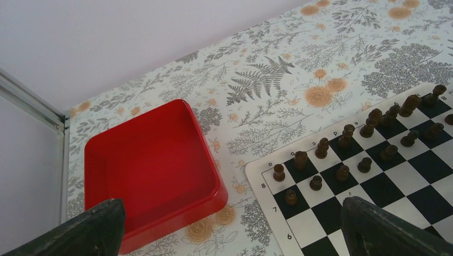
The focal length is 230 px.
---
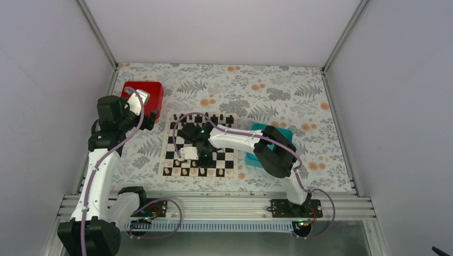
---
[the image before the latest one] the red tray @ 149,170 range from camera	39 cm
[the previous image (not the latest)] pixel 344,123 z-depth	36 cm
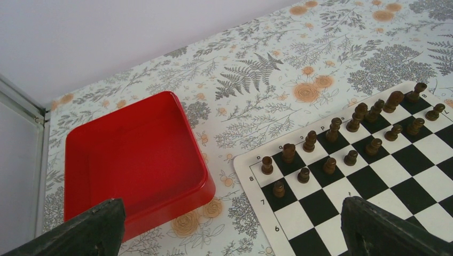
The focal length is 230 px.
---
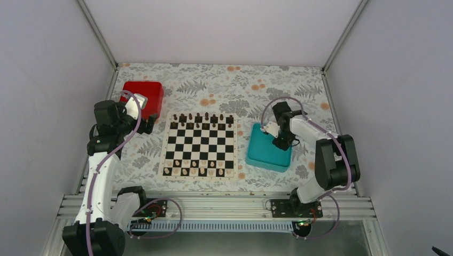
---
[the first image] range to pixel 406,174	30 cm
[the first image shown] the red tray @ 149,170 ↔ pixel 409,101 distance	41 cm
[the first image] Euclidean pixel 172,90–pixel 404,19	49 cm
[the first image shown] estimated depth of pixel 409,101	33 cm
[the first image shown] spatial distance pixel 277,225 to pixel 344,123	19 cm
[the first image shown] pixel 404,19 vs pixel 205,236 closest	pixel 205,236
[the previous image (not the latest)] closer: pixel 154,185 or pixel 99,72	pixel 154,185
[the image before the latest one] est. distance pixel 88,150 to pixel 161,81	19 cm
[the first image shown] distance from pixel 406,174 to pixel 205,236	28 cm
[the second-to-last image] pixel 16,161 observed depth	42 cm
